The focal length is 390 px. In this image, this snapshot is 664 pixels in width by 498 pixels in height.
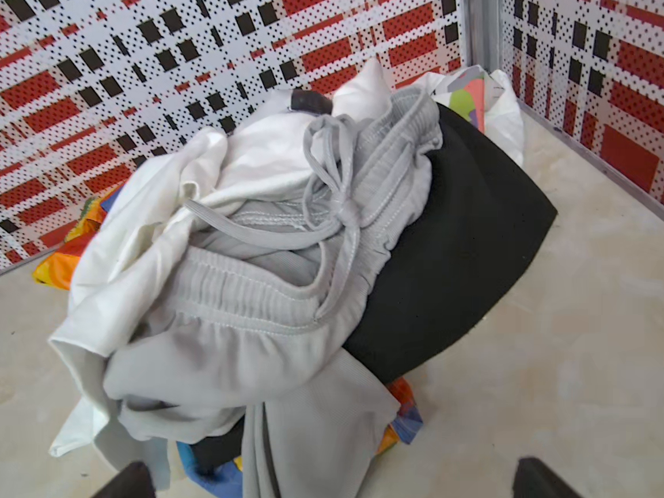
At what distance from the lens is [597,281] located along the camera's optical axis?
27.5 cm

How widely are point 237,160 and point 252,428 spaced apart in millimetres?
169

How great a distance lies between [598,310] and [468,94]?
7.93 inches

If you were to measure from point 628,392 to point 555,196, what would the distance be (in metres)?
0.166

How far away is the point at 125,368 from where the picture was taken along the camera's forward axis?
0.187 metres

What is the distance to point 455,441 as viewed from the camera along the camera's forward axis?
0.239 meters

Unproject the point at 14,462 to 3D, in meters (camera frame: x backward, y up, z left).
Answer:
(-0.341, -0.178, 0.281)

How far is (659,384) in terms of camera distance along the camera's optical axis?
22.4 centimetres

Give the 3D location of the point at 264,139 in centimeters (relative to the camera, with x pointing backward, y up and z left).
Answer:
(-29.0, 7.6, 5.0)

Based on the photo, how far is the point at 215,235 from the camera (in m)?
0.229

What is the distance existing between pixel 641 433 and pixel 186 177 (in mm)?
302

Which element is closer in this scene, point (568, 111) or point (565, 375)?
point (565, 375)

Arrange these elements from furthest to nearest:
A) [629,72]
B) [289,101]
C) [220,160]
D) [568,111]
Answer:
[568,111], [629,72], [289,101], [220,160]

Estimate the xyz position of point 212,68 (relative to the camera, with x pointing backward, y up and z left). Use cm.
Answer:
(-52.4, 22.2, 15.8)

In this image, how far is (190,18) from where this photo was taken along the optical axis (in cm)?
48.3

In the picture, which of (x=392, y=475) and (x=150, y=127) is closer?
(x=392, y=475)

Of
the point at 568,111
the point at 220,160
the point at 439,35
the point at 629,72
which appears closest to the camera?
the point at 220,160

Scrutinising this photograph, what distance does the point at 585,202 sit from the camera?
1.055ft

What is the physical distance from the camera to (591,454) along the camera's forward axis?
21.3cm

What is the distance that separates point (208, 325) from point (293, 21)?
0.433m

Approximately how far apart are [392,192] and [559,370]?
154 millimetres

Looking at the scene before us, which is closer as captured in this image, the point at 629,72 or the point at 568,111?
the point at 629,72

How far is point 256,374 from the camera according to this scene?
0.196m
